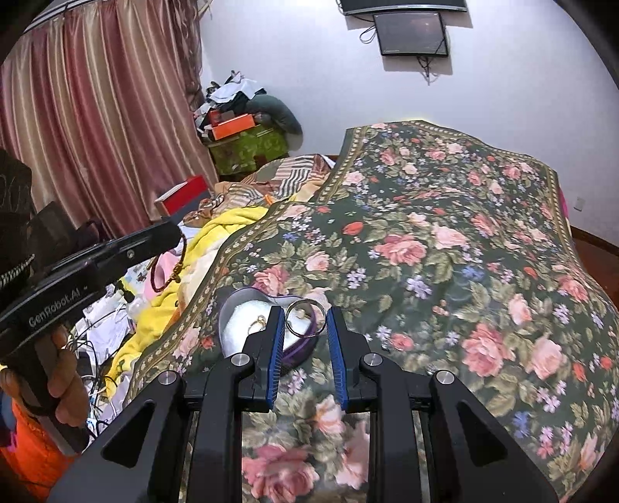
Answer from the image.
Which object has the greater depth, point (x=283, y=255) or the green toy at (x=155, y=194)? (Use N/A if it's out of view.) N/A
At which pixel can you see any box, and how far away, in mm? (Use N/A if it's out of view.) (x=239, y=309), 250 mm
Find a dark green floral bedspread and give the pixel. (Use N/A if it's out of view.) (x=445, y=251)
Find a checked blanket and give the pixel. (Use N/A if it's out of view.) N/A
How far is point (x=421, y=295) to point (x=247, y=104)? ~1613 mm
